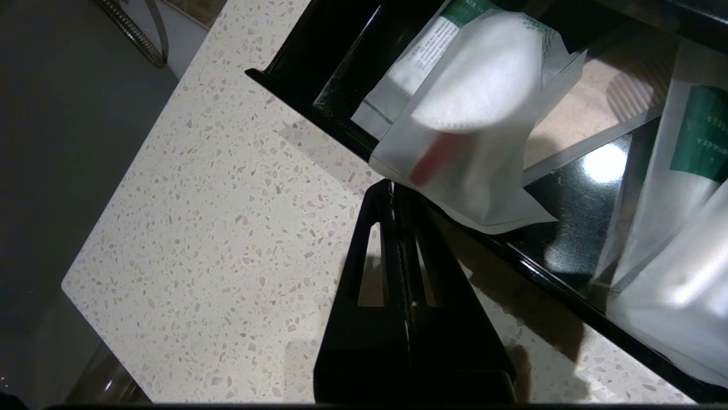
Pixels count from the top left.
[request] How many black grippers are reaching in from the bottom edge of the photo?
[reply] There is one black gripper.
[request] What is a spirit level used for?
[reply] It is used to check whether a surface is perfectly horizontal or vertical.
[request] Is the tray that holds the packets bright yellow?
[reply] No, it is black.
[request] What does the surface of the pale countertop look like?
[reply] It is covered in small speckles and chips of darker colour.
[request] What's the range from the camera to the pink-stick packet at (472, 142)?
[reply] Approximately 12.6 centimeters.
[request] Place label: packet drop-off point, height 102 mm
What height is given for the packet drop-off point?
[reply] The height given is 102 mm.
